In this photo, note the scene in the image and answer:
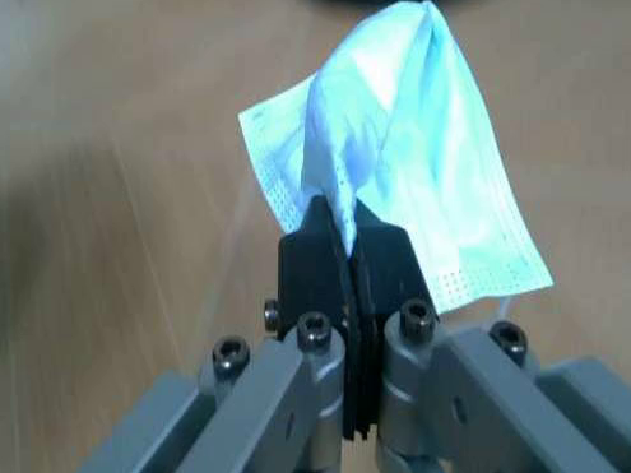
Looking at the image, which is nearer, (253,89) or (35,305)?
(35,305)

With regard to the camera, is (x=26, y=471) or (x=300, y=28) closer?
(x=26, y=471)

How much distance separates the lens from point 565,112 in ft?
1.43

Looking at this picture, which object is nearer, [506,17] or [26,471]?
[26,471]

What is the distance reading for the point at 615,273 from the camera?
13.77 inches

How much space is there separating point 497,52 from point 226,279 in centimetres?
37.1

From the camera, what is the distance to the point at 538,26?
0.51m

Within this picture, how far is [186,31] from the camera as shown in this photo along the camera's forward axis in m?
0.62

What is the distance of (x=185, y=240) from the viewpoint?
0.42 meters

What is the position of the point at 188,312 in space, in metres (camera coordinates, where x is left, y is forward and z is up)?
(0.121, 0.386, -0.054)

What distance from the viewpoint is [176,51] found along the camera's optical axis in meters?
0.59

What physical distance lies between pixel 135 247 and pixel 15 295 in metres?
0.13

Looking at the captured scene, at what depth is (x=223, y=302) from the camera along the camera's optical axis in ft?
1.27

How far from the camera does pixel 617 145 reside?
0.41 meters

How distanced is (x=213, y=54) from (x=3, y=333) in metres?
0.36

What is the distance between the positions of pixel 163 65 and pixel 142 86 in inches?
1.56

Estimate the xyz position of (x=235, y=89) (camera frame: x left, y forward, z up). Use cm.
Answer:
(10.5, 53.0, 14.4)
